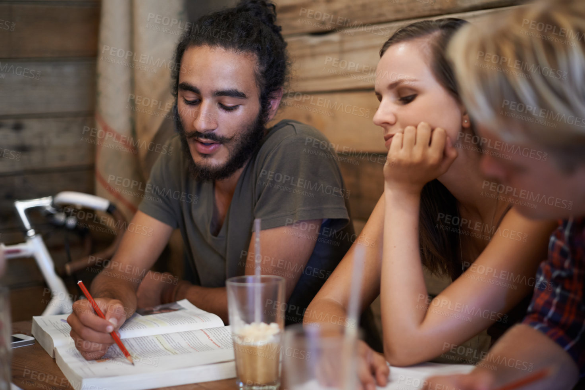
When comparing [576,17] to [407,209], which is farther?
[407,209]

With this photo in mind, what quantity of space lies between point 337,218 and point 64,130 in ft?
4.35

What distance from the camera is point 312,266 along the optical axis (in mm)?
1473

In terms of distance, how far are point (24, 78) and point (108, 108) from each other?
0.38m

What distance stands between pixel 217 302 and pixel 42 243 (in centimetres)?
93

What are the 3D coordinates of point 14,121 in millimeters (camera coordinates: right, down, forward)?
(-1017, -267, 2126)

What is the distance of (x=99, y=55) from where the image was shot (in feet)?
6.64

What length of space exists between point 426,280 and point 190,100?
0.80 metres

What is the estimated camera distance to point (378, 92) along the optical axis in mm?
1133

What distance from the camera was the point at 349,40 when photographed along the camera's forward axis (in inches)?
67.7

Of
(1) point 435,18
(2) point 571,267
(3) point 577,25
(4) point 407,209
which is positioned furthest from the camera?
(1) point 435,18

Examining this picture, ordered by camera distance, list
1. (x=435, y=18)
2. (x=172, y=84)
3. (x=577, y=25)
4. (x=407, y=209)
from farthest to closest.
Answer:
(x=172, y=84) > (x=435, y=18) > (x=407, y=209) > (x=577, y=25)

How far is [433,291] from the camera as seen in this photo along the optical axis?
1585 millimetres

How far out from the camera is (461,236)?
49.5 inches

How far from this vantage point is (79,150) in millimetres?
2243

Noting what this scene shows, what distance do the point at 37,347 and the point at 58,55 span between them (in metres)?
1.39

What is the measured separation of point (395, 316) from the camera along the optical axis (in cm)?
94

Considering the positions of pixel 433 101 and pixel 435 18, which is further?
pixel 435 18

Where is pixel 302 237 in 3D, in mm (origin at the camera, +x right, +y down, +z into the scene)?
(23, 98, 1336)

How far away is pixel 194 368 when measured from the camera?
2.80ft

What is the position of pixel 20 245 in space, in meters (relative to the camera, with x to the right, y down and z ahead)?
(-0.91, 0.17, 1.95)

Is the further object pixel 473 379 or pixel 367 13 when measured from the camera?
pixel 367 13

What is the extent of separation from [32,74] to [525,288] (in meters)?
1.89
